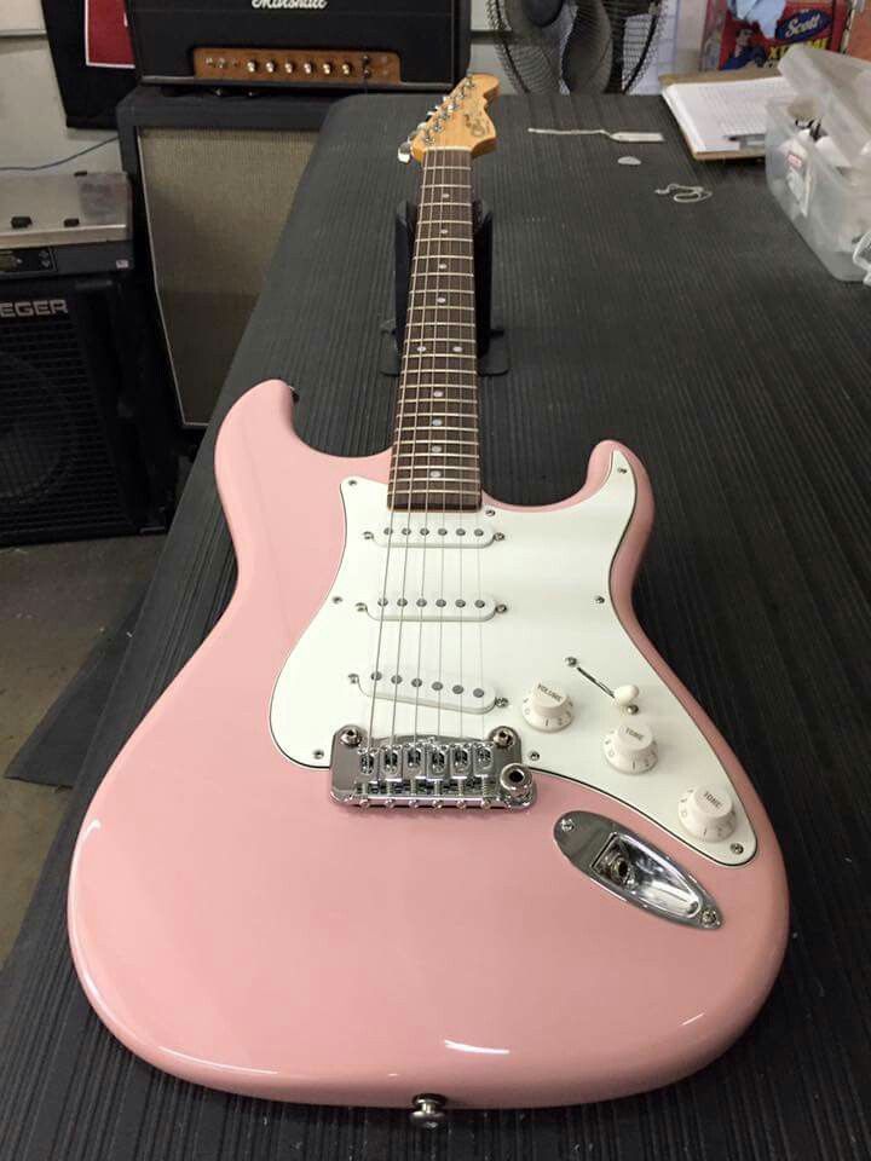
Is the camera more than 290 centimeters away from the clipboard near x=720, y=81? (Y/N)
N

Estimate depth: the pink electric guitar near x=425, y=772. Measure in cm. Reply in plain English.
That's 70.4 centimeters.

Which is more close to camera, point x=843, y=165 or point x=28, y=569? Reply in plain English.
Point x=843, y=165, I think.

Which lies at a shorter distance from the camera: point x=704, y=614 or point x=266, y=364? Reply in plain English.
Point x=704, y=614 is the nearer one.

